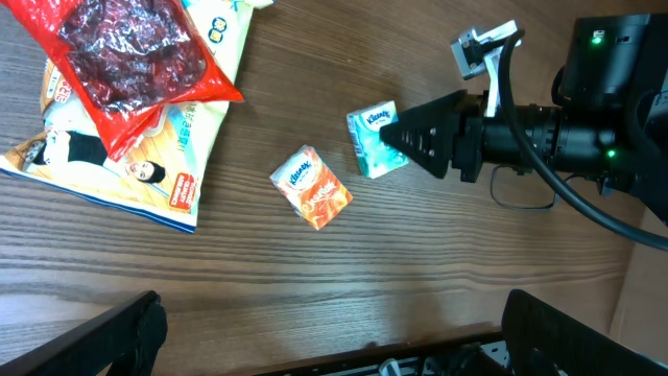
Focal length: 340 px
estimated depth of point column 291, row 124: 34.3 cm
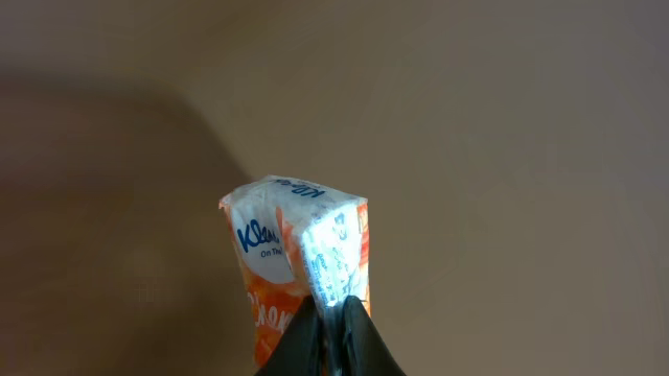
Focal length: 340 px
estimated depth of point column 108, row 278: 21.1 cm
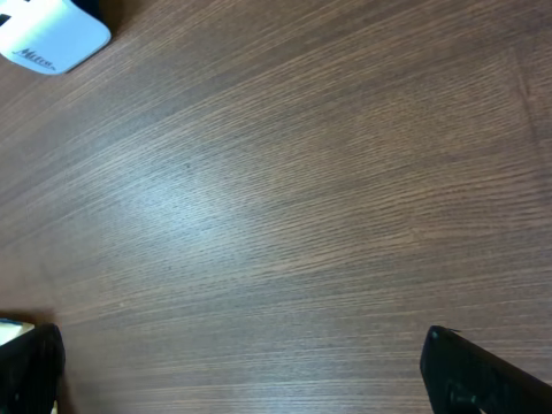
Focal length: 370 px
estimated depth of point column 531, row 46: 22.1 cm
